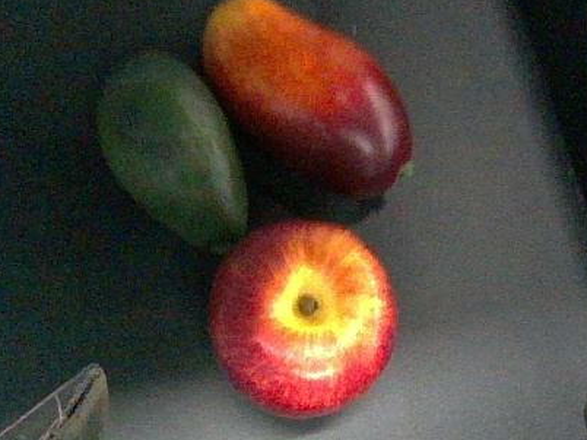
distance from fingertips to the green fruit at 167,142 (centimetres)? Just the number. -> 17.9
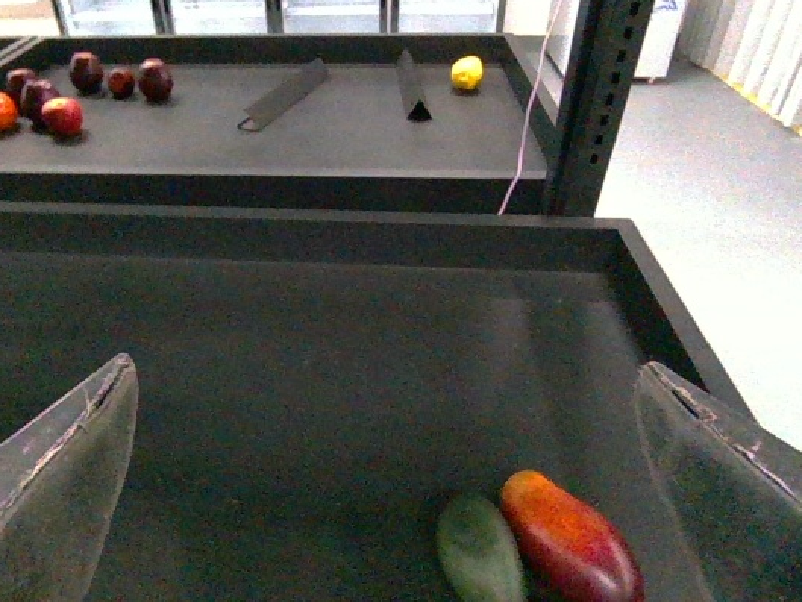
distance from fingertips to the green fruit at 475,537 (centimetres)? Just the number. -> 40.5
